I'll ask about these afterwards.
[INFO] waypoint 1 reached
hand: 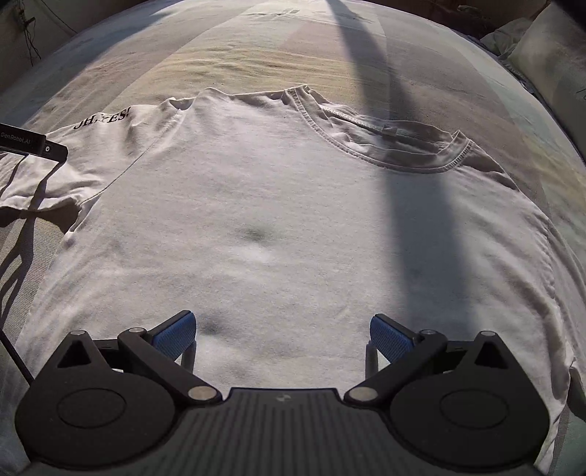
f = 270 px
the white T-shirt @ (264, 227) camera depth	0.19 m
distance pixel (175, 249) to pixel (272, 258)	0.07 m
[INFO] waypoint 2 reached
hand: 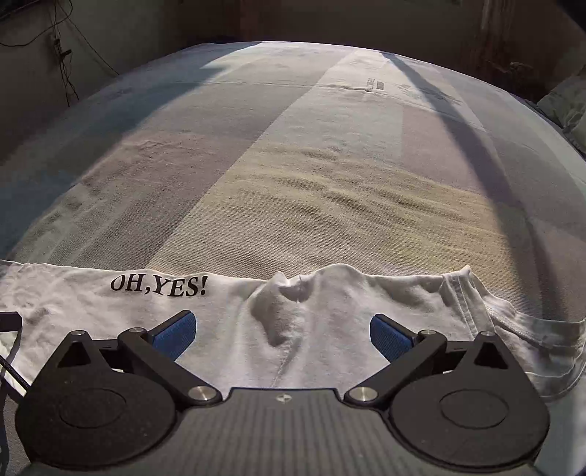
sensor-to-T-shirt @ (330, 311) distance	0.17 m
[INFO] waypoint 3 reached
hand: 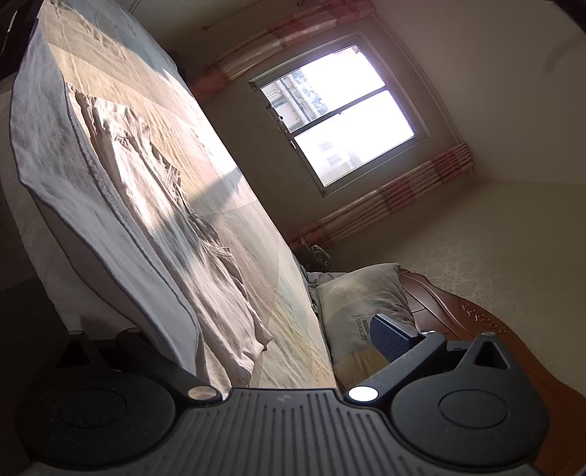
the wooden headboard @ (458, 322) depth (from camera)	0.97 m
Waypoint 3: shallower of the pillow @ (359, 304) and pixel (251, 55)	The pillow @ (359, 304)
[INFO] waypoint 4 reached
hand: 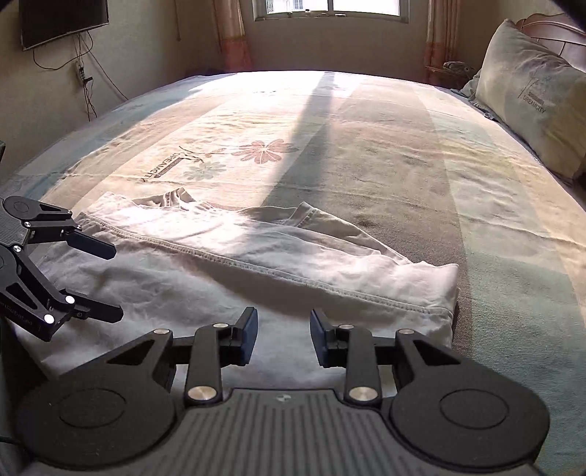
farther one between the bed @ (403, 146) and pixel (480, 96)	Pixel (480, 96)
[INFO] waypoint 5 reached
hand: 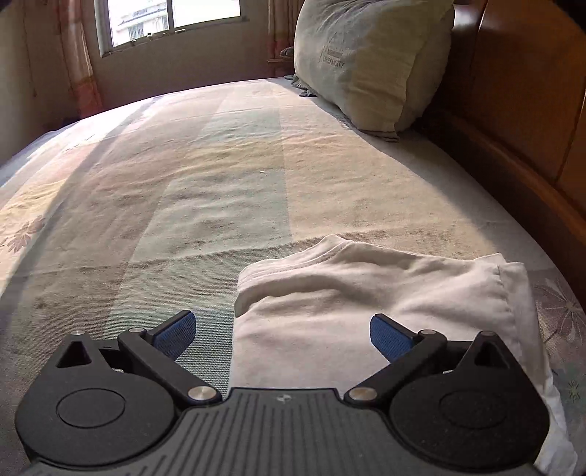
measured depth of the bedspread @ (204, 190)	0.32 m
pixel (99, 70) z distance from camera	1.62 m
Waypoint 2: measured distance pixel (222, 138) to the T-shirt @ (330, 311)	0.26 m
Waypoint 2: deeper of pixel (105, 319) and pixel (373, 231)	Pixel (373, 231)
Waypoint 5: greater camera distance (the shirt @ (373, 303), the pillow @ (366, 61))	The pillow
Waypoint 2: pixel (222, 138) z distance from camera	0.32 m
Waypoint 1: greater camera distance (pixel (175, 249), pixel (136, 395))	Pixel (175, 249)
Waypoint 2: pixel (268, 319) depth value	0.17 m
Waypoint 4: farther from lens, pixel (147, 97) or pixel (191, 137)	Pixel (147, 97)
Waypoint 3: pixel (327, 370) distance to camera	0.69 m
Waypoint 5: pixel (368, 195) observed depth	0.29 m
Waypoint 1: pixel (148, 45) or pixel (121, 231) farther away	Pixel (148, 45)
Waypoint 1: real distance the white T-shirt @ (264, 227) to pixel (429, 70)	0.42 m
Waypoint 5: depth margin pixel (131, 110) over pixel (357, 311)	0.65 m
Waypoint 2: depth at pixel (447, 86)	0.56 m
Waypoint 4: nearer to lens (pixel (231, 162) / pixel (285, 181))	Pixel (285, 181)
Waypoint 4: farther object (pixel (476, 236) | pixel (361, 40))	Pixel (361, 40)
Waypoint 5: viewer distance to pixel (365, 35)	0.37 m
